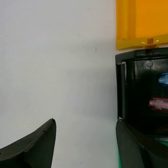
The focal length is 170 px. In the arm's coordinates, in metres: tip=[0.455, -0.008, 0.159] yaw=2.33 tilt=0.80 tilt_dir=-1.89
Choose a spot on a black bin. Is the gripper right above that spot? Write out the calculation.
Black bin: pixel (124, 79)
Where the gripper would land: (122, 98)
Error right in the image ≈ 0.003 m
Error up in the image ≈ 0.031 m
Image right, in the arm's axes = (cos(yaw), sin(yaw)) = (cos(2.33), sin(2.33)) = (-0.688, 0.725)
Image up, in the arm's axes = (-sin(yaw), cos(yaw)) = (-0.725, -0.688)
Move = error right · image right + error up · image up = 0.003 · (-0.688, 0.725) + 0.031 · (-0.725, -0.688) = (-0.025, -0.019) m
New position = tip + move = (0.455, -0.008) + (-0.025, -0.019) = (0.430, -0.027) m
Length of the move = √((-0.025)² + (-0.019)²) = 0.031 m
Lined up (within 0.02 m)? 0.031 ≥ 0.02, so no
